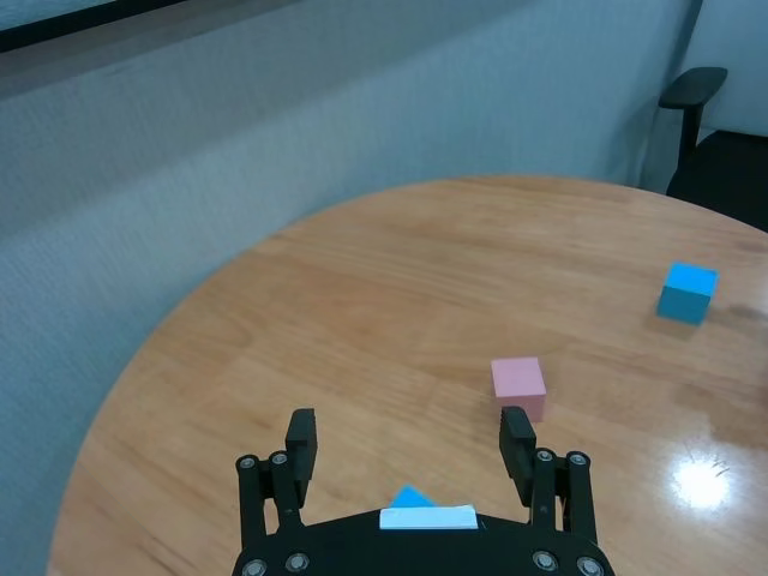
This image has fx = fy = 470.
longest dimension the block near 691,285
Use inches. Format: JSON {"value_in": 1.7}
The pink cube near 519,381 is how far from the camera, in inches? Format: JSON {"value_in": 11.7}
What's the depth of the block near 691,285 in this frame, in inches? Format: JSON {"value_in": 13.1}
